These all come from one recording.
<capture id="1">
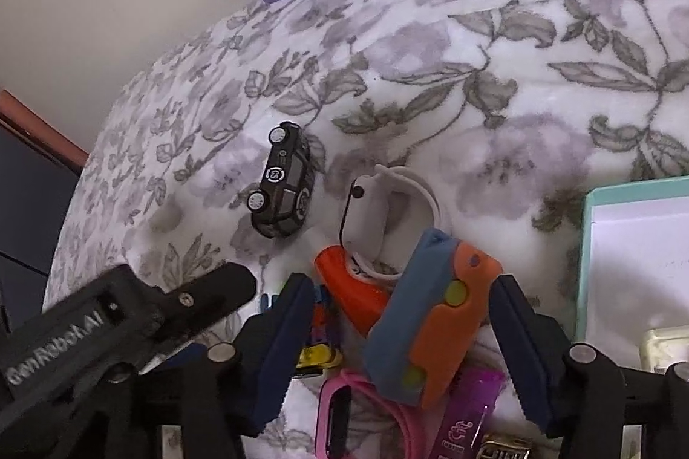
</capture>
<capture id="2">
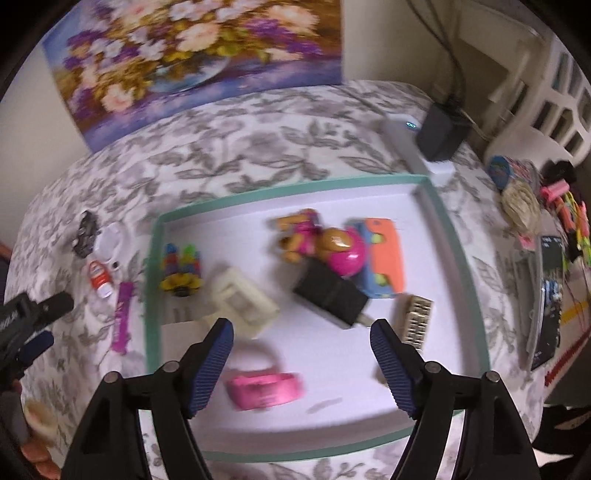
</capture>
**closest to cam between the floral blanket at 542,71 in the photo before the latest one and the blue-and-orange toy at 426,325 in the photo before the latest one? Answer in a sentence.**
I'd say the blue-and-orange toy.

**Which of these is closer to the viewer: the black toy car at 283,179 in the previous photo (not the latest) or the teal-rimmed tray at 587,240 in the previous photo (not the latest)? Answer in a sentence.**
I'd say the teal-rimmed tray.

